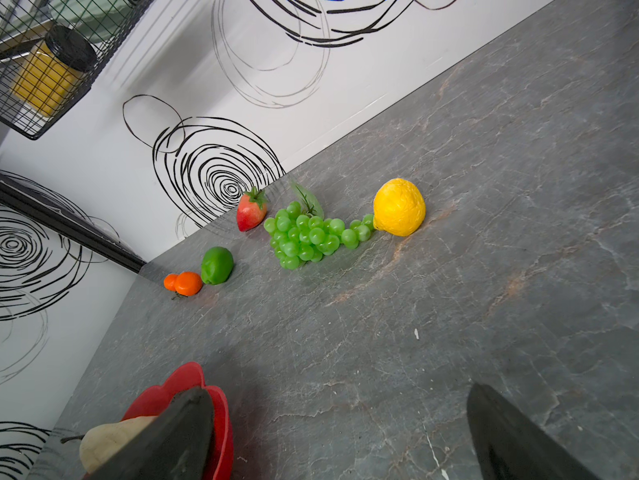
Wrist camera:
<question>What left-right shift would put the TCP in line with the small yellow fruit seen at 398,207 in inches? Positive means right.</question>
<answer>2.5</answer>
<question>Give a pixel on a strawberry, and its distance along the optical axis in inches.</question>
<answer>251,212, 19.3 inches</answer>
